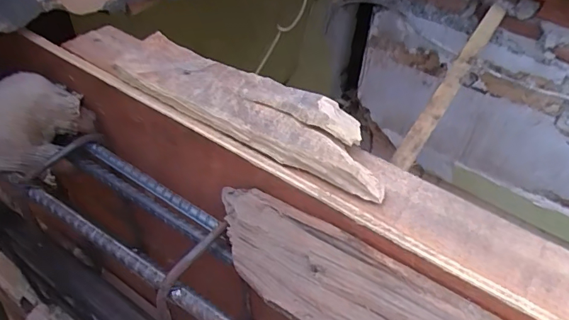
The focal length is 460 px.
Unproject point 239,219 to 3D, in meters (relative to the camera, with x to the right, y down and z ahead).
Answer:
(-0.034, 0.045, 0.354)

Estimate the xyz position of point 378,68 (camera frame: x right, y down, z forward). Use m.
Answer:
(0.292, -0.284, 1.440)

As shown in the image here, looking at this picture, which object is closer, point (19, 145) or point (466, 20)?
point (19, 145)

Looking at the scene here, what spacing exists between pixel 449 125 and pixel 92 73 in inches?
47.72

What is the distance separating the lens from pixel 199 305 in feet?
1.096

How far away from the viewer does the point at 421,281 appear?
0.303m

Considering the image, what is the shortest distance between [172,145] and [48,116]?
11.6 centimetres

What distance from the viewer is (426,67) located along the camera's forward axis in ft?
4.375

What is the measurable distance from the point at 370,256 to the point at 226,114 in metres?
0.151

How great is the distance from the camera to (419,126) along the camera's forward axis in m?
0.880

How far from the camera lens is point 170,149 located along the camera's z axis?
41.7cm

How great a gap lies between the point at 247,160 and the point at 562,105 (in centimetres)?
107.6

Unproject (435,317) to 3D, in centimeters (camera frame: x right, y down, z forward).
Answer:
(9.5, 9.9, 29.2)

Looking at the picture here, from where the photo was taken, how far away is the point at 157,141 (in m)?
0.423

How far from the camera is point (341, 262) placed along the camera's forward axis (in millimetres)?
319

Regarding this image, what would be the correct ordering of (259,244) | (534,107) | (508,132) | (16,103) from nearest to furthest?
(259,244), (16,103), (534,107), (508,132)

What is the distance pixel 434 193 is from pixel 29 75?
373mm

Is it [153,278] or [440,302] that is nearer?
[440,302]

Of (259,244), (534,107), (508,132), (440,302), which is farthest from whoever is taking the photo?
(508,132)

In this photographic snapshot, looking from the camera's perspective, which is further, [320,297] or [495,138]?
[495,138]

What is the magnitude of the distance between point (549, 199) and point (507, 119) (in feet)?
0.921

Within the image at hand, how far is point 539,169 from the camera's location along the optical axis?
1310 millimetres

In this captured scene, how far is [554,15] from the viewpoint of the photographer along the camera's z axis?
1078mm
